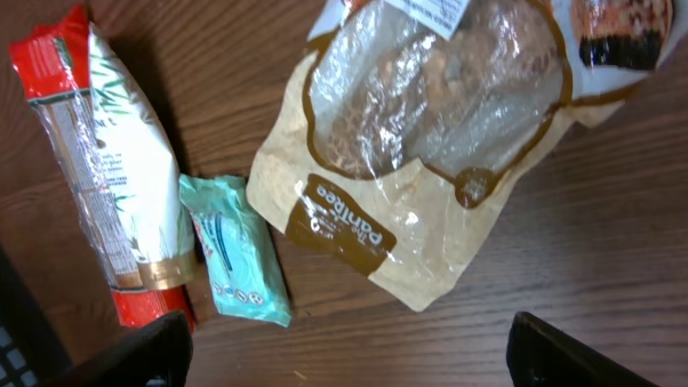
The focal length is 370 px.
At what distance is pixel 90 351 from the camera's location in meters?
0.524

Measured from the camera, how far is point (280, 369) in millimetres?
349

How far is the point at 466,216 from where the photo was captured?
0.657 feet

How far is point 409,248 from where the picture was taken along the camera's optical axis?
0.220 m

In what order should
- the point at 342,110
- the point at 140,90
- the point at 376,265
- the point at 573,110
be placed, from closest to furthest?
the point at 573,110, the point at 342,110, the point at 376,265, the point at 140,90

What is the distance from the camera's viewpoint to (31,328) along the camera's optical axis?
54.2 cm

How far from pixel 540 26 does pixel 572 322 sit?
0.551 ft

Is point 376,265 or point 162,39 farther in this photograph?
point 162,39

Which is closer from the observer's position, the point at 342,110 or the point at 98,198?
the point at 342,110

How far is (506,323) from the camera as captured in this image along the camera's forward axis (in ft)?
0.771

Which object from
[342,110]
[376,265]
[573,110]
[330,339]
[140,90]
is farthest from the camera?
[330,339]

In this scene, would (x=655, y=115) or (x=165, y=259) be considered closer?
(x=655, y=115)

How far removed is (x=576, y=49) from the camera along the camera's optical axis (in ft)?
0.505

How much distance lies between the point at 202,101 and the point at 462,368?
27.6 centimetres

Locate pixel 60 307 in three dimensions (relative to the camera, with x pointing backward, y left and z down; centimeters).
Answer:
(-52.4, 40.3, 16.2)

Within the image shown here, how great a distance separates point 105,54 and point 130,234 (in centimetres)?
14.2

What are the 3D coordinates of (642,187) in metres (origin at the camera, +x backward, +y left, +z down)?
(-0.181, -0.148, -0.003)

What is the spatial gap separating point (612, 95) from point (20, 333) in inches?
28.66

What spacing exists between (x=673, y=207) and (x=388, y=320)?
0.184m

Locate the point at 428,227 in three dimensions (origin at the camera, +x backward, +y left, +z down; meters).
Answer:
(-0.210, -0.048, 0.019)

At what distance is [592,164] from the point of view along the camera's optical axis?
0.613ft

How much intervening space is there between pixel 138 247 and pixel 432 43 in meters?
0.277

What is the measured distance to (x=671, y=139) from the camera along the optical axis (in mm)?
170
